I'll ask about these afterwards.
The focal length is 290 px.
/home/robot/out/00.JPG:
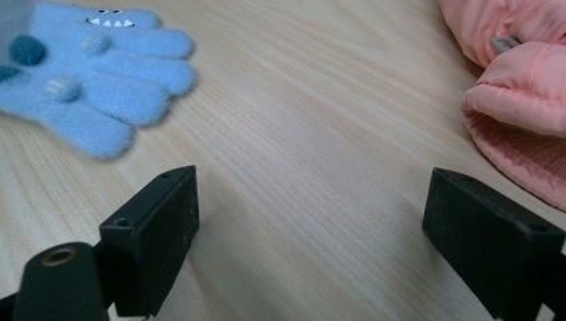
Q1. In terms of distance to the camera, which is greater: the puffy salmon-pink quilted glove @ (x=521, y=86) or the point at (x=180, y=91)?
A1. The point at (x=180, y=91).

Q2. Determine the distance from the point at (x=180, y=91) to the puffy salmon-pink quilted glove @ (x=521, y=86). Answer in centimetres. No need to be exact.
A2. 13 centimeters.

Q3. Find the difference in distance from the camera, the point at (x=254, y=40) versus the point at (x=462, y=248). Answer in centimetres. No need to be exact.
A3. 8 centimeters.

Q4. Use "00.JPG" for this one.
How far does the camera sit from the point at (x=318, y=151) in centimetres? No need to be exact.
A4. 12 centimeters.

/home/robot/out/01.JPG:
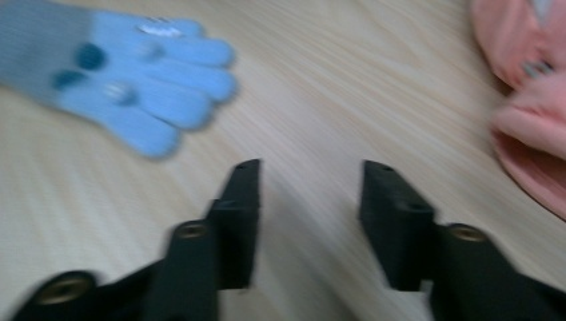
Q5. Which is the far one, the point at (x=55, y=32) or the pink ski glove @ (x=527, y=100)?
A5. The point at (x=55, y=32).

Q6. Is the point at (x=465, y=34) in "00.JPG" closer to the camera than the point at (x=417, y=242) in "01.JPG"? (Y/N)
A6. N.

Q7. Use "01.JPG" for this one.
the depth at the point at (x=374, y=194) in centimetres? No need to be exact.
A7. 8 centimeters.

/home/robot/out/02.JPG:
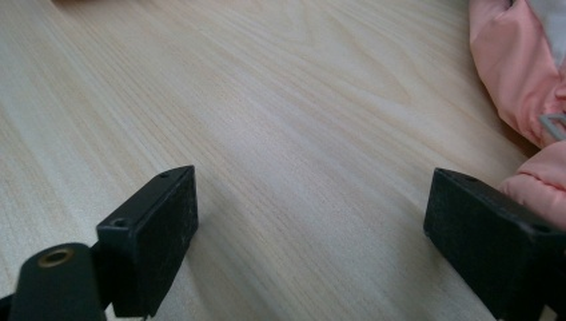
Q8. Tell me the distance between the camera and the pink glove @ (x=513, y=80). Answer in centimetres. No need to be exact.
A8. 11 centimeters.

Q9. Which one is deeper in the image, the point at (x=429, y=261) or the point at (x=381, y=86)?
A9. The point at (x=381, y=86).

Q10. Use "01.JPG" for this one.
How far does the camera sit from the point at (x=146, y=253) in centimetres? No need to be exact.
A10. 11 centimeters.

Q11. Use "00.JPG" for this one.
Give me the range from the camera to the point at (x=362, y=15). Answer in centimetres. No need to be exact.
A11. 16 centimeters.

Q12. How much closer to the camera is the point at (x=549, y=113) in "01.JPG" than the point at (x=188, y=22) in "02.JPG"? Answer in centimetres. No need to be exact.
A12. 6 centimeters.

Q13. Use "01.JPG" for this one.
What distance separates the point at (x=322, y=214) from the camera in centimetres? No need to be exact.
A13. 12 centimeters.

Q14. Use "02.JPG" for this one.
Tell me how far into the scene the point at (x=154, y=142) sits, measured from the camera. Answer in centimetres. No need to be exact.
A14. 12 centimeters.

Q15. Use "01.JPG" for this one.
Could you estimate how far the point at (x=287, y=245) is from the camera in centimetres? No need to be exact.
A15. 11 centimeters.

